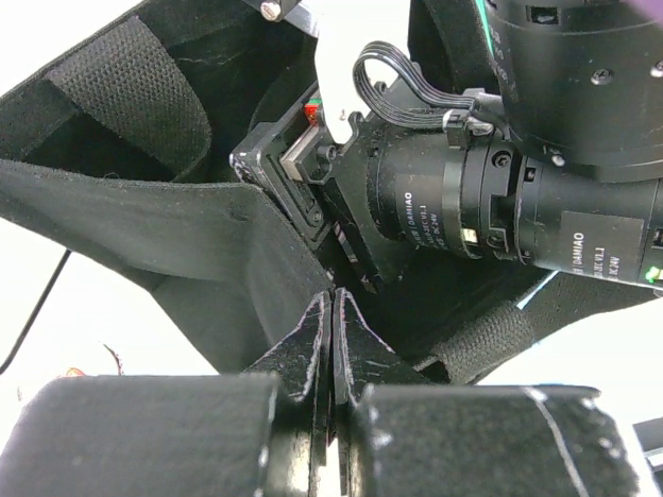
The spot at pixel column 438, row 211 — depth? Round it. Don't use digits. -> Fifteen centimetres
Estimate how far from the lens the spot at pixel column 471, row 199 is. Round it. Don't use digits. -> Fourteen centimetres
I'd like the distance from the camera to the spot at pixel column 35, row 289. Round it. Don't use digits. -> Thirty-six centimetres
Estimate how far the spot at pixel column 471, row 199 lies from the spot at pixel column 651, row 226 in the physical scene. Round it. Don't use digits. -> Five centimetres
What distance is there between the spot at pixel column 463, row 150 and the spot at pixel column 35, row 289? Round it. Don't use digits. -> Thirty-seven centimetres
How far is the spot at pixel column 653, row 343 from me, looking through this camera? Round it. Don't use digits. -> Fifty-four centimetres
